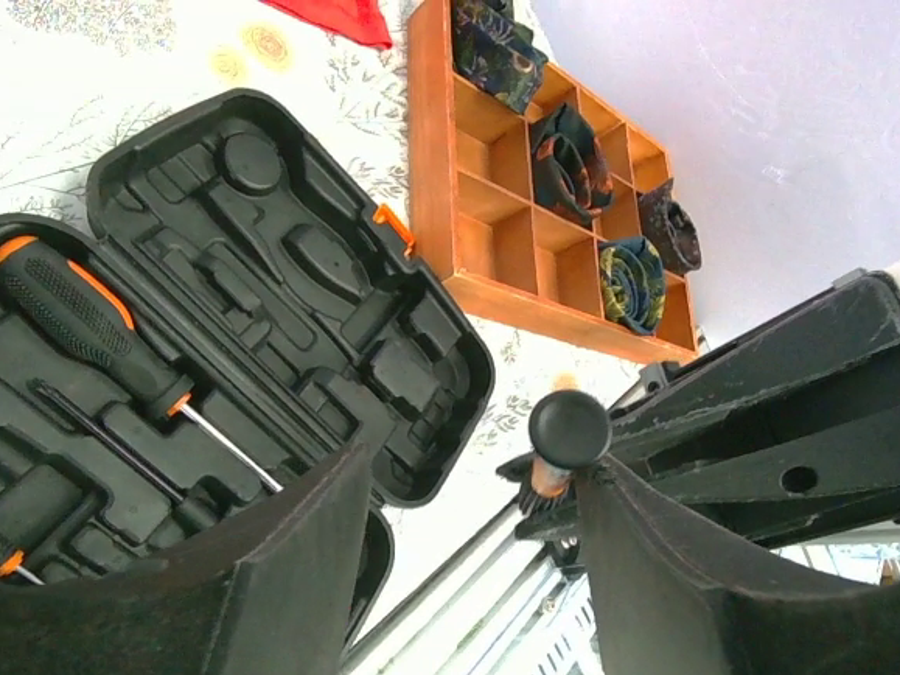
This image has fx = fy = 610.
Going 8 centimeters along the direction the fingers point: short of the black-ribbed screwdriver @ <58, 294> still?
=> yes
Quick one: lateral offset from the jaws to the case @ <258, 271>? Tell me briefly.
=> It comes to 12.9 centimeters to the left.
Looking at the image, is the black-ribbed screwdriver @ <58, 294> situated on the gripper's left or right? Tell me briefly.
=> That's left.
Teleop check — nudging the hand 30 centimeters forward, would it still be short of the case @ <258, 271>?
=> no
